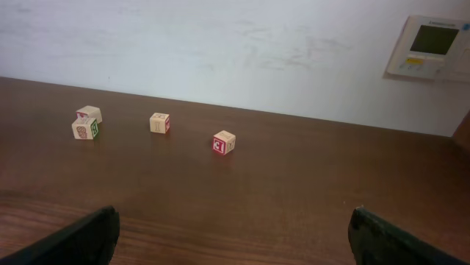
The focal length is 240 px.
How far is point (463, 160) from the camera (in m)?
0.52
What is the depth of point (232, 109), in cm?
62.6
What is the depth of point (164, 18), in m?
0.55
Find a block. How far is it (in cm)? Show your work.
Location: (85, 124)
Edge pixels: (85, 118), (85, 139)
Apparent span = 139 - 118 = 21 px
Real span ≈ 3.8 cm
Distance from the camera = focal length · real span / apparent span = 240 · 3.8 / 21 = 43.4 cm
